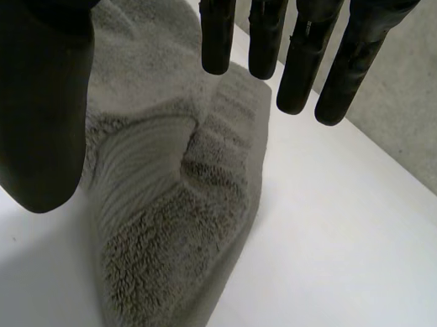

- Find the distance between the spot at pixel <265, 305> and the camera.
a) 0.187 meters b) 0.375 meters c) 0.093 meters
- a
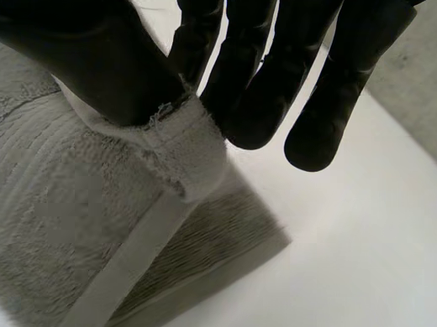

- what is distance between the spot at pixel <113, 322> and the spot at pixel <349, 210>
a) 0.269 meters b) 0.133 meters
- a
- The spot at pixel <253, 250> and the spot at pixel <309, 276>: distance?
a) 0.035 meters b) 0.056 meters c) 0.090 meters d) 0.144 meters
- b
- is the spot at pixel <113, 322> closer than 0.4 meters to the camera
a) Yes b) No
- a
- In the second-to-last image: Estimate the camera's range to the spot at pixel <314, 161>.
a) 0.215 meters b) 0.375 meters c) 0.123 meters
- b
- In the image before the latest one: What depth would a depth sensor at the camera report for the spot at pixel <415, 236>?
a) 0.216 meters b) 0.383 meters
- b
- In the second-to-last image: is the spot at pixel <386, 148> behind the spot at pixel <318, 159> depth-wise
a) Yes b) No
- a
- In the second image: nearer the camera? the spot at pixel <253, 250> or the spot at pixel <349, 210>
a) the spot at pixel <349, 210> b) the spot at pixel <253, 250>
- b
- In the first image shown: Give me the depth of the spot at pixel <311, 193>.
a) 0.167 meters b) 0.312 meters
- b
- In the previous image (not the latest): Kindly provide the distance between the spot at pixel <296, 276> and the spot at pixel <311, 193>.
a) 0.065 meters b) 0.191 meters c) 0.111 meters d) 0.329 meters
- c
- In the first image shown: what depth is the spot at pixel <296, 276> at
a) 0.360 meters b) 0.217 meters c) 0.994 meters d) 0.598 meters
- b
